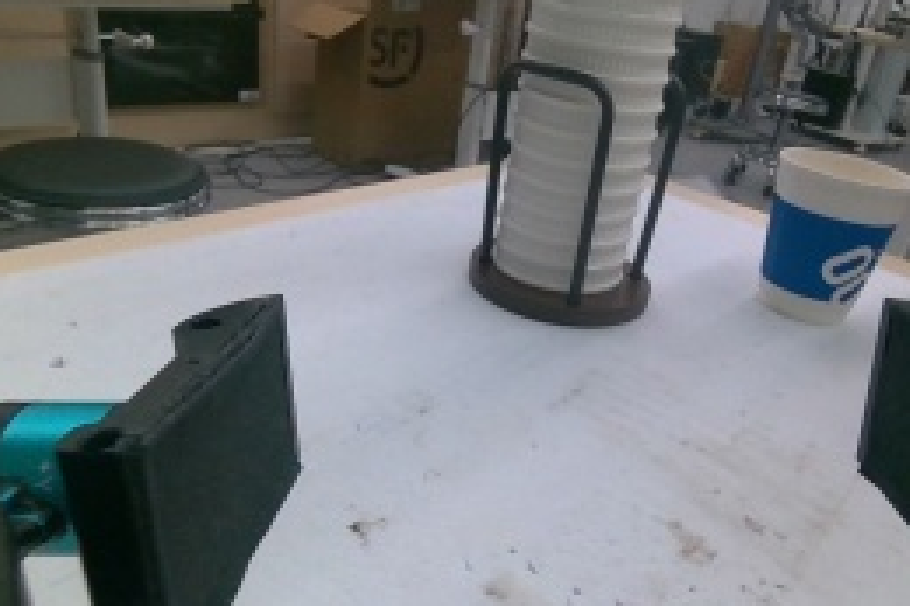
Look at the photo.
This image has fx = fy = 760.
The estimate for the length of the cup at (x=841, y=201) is 10.3 cm.
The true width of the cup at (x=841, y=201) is 6.5 cm.
